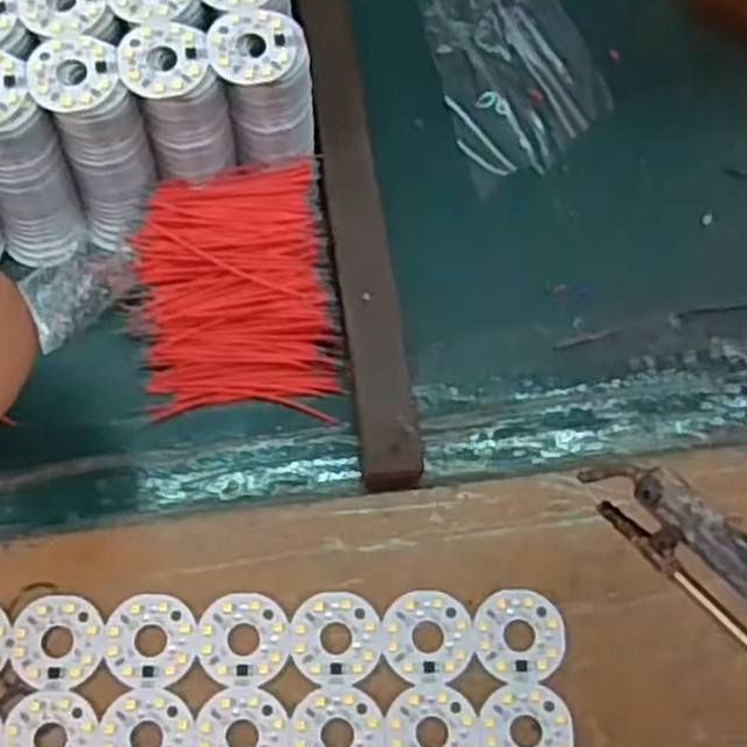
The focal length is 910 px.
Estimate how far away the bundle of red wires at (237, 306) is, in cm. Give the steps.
Edges: (239, 170), (239, 402)
True span ≈ 8.6 cm
Apparent span = 402 − 170 = 232 px
Depth = focal length × true span / apparent span = 910 × 8.6 / 232 = 33.7 cm
